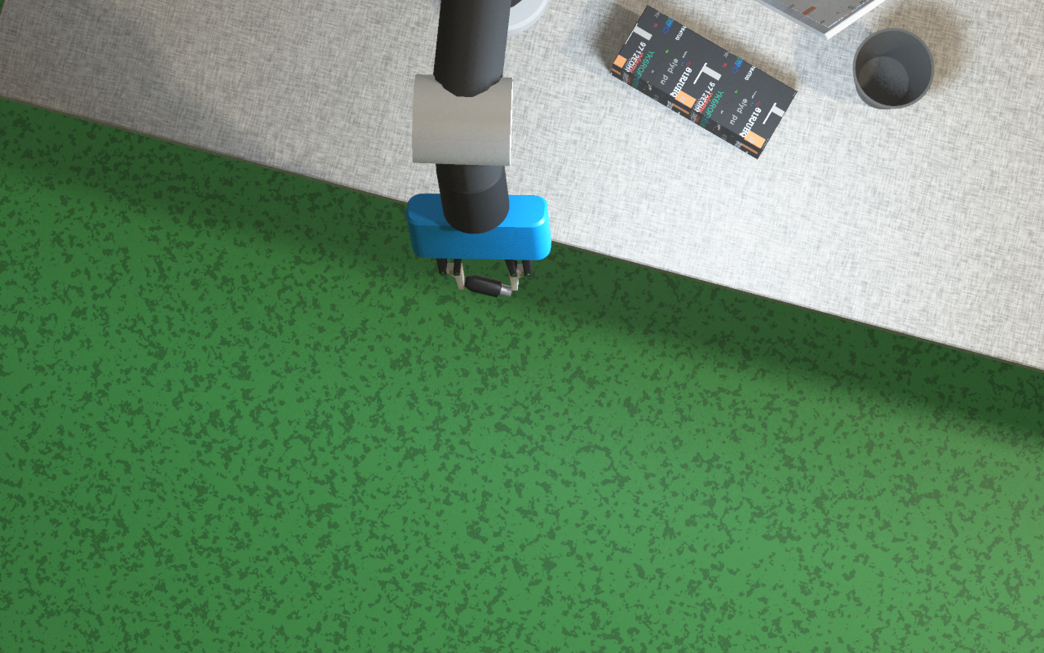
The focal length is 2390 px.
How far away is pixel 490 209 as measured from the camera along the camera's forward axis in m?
2.364

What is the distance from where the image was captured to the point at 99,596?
3492mm

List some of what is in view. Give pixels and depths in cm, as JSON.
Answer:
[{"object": "box", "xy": [702, 82], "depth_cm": 259.3}]

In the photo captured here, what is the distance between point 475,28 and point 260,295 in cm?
135.7

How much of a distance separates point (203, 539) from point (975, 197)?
1369mm

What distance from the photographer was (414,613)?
349.0 cm

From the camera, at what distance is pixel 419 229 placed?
2.415 metres

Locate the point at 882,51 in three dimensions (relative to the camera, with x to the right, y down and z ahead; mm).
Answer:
(398, -305, 2642)

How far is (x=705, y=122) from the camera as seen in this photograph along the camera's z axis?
261.7 cm

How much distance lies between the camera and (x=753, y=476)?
350.8cm

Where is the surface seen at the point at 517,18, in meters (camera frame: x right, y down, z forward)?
(-0.005, -0.339, 2.630)

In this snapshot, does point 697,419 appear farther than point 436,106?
Yes

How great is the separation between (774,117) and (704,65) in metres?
0.095

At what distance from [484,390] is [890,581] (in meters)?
0.657

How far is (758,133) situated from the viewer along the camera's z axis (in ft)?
8.491

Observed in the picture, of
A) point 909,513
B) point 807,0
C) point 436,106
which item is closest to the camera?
point 436,106

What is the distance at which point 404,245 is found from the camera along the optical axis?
3539mm

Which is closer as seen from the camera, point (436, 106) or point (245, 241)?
point (436, 106)
